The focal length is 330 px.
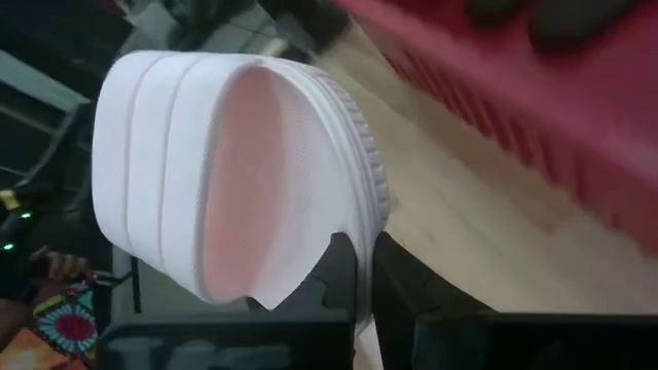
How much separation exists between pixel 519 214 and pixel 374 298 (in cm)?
32.5

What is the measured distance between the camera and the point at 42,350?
1.757 meters

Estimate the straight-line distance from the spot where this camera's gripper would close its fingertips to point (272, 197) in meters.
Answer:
0.036

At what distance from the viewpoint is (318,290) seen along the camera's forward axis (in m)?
0.067

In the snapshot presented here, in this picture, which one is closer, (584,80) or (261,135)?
(261,135)

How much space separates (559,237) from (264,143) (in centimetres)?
33.1

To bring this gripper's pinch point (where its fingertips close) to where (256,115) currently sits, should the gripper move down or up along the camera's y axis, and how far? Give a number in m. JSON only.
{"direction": "up", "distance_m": 0.042}

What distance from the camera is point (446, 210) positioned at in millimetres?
399

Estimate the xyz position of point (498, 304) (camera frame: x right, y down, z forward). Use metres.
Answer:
(0.167, 0.118, 0.330)

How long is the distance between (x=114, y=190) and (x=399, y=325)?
0.105 metres

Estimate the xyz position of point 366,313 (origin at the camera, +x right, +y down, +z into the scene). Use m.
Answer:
(0.010, 0.037, 0.096)

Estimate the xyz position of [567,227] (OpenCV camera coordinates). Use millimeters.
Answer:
(232, 40, 324)

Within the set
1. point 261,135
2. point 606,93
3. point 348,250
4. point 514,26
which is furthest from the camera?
point 514,26

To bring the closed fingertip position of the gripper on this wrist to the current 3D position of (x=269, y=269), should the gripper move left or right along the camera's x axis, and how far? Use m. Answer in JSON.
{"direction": "left", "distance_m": 0.033}

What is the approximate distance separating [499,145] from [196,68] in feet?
1.239

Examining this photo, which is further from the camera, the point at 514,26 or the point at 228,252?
the point at 514,26

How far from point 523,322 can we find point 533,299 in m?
0.342

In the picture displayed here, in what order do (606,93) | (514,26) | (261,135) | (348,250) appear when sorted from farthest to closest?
(514,26) → (606,93) → (261,135) → (348,250)

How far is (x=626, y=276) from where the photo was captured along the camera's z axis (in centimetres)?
28.5

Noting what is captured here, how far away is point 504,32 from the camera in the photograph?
44.2cm

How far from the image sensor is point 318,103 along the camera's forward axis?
100 millimetres

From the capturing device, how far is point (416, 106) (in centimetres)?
48.7

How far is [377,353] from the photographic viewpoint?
37.6 cm

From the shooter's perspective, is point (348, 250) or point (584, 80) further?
point (584, 80)

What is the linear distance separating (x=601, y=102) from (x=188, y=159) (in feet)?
1.351

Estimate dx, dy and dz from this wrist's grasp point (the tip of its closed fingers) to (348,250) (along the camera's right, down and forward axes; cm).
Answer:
(-0.6, -0.1, -2.0)

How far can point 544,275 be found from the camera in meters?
0.319
